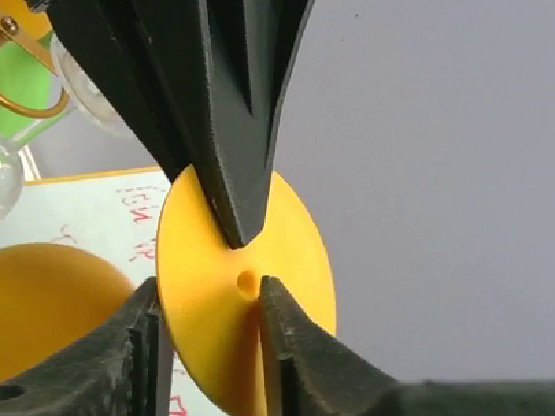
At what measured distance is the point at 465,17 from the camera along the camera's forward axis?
602mm

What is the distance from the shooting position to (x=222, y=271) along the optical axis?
0.136 meters

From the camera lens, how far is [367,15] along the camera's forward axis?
630 millimetres

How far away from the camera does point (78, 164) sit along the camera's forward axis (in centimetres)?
76.1

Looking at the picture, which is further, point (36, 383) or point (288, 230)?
point (288, 230)

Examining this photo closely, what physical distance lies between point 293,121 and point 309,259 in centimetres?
51.5

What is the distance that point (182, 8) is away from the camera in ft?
0.392

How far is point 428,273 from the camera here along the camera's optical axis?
648 millimetres

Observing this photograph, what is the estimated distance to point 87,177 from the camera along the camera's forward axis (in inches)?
24.46

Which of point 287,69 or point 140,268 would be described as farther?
point 140,268

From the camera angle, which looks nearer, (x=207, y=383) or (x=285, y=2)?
(x=207, y=383)

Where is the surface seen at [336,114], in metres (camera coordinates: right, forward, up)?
(0.069, 0.652, 0.112)

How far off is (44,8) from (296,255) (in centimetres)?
10.0

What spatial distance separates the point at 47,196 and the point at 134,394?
22.23 inches

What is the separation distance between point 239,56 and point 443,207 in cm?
53.3

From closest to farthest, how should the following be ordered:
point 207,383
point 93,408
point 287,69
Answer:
point 93,408 → point 207,383 → point 287,69

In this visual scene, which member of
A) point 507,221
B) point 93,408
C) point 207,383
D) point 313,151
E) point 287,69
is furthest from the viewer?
point 313,151

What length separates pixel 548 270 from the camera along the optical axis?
0.616m

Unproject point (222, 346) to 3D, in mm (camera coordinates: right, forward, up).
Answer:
(-13, 128, -34)

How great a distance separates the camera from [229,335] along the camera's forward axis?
132 mm

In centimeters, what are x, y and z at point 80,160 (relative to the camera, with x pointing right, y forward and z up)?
(-28.6, 76.0, 6.9)

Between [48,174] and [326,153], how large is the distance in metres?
0.417

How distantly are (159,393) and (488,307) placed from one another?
0.595 m
